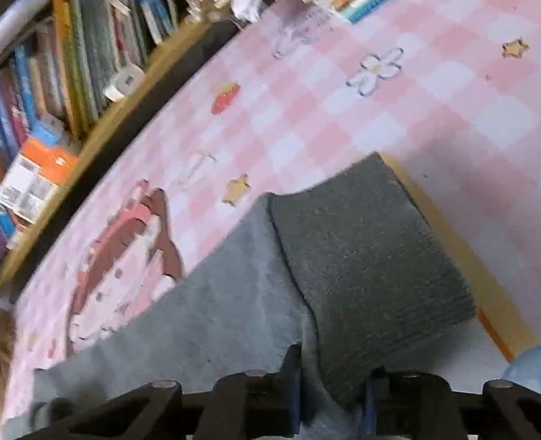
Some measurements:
- What distance is the surface at 501,162 from the camera at?
[A] 17.1 centimetres
[B] 7.9 centimetres
[C] 3.6 centimetres
- [A] 17.1 centimetres
- In terms of depth, which comes first from the camera: the surface at 497,129 or the surface at 227,58?
[A] the surface at 497,129
[B] the surface at 227,58
- [A] the surface at 497,129
- I'd like to know which is nearer the camera: the surface at 17,235 or the surface at 415,94.
[A] the surface at 17,235
[B] the surface at 415,94
- [B] the surface at 415,94
- Does the camera see the surface at 100,418 from a shorter distance than the surface at 418,251?
[A] Yes
[B] No
- [A] Yes
